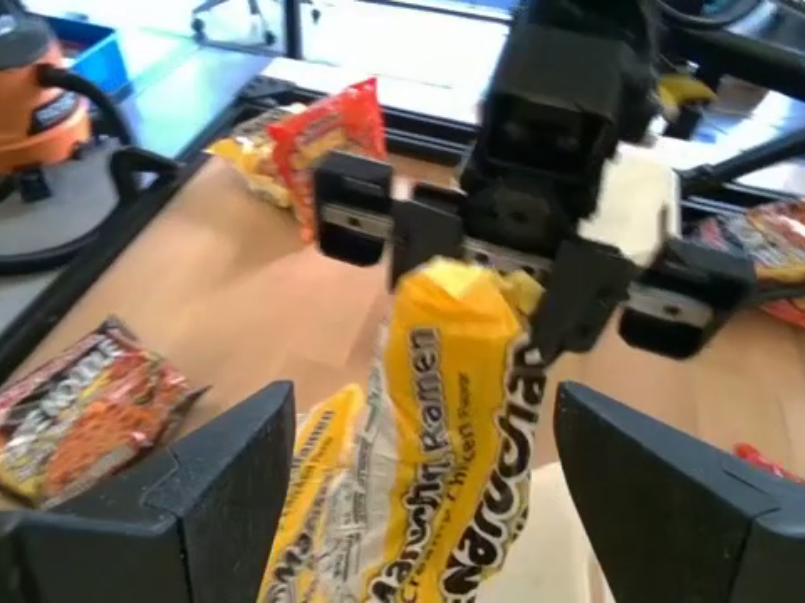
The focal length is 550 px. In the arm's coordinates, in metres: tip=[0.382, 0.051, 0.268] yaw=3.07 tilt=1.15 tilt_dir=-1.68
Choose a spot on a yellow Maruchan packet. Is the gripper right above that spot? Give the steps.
Yellow Maruchan packet: pixel (406, 499)
Going straight down, the gripper lands at: (387, 541)
Offset right in the image ~ 0.004 m
Offset up in the image ~ 0.007 m
Image right, in the arm's axes = (cos(yaw), sin(yaw)) = (cos(3.07), sin(3.07)) = (-0.997, 0.072)
Image up, in the arm's axes = (-sin(yaw), cos(yaw)) = (-0.072, -0.997)
Move = offset right * image right + offset up * image up = 0.004 * (-0.997, 0.072) + 0.007 * (-0.072, -0.997) = (-0.004, -0.007) m
New position = tip + move = (0.382, 0.051) + (-0.004, -0.007) = (0.378, 0.044) m
Distance to move = sqrt((-0.004)**2 + (-0.007)**2) = 0.008 m
Lined up (within 0.02 m)? 0.008 < 0.02, so yes
